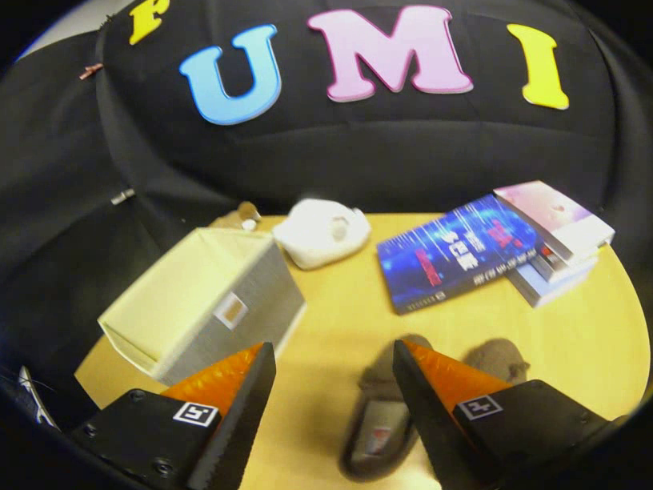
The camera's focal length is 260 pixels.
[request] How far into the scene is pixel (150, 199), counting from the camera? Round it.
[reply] 35 in
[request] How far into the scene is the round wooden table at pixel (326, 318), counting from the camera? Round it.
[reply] 17 in
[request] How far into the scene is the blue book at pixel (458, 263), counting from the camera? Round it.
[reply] 15 in
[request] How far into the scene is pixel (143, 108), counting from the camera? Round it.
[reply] 25 in
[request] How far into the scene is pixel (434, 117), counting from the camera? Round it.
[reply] 21 in
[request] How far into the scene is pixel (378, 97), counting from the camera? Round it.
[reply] 21 in
